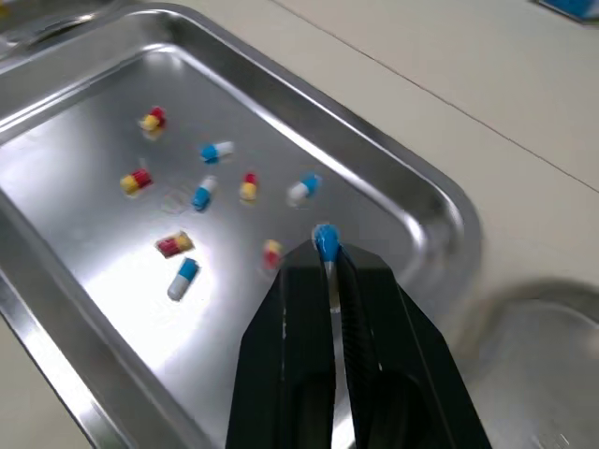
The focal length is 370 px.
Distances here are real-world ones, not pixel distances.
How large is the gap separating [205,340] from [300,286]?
0.436 feet

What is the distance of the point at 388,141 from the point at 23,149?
0.242 meters

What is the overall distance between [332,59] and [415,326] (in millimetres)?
301

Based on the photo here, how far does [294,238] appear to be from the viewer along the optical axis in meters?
0.221

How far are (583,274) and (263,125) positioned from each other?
0.237 meters

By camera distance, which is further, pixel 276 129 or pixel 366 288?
pixel 276 129

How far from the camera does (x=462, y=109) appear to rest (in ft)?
0.987

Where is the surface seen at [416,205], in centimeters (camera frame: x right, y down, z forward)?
(7.4, -1.4, 22.7)

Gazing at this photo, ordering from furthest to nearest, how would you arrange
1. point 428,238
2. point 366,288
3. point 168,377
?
point 428,238 > point 168,377 > point 366,288

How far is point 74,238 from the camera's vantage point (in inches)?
8.34

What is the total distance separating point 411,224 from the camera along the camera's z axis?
230 millimetres

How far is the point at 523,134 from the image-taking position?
29.3 centimetres

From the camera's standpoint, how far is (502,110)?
304mm

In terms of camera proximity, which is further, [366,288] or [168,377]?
[168,377]

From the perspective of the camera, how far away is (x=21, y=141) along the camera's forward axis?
0.245m

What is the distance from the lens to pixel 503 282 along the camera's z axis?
22.3 centimetres

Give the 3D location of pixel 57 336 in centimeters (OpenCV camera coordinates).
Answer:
(-10.7, 4.8, 16.1)

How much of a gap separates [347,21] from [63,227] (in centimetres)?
30.3

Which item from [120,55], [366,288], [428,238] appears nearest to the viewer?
[366,288]

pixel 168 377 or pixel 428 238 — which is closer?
pixel 168 377

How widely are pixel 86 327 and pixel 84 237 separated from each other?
5.7 centimetres

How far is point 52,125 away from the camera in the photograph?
25.4 centimetres

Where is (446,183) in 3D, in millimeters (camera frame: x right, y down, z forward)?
(89, -27, 216)
